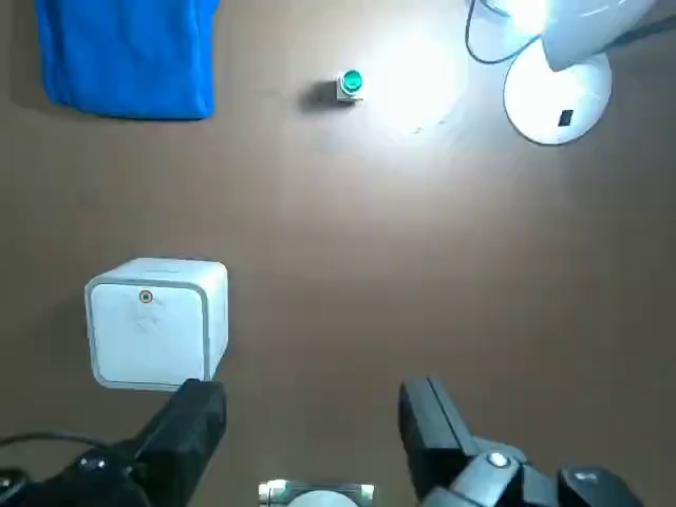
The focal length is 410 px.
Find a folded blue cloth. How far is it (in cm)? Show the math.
Position in the image: (128, 54)
Opposite edges: (40, 60), (212, 60)
Apparent size = 212 − 40 = 172 px
Actual size ≈ 21.1 cm
Distance from the camera = focal length × actual size / apparent size = 410 × 21.1 / 172 = 50.3 cm
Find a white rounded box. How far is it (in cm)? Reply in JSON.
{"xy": [160, 323], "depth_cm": 50.1}
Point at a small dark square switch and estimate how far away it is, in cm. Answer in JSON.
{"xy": [564, 117], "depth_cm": 52.7}
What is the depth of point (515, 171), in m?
0.57
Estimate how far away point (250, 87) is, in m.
0.54
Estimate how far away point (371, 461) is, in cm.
69.9
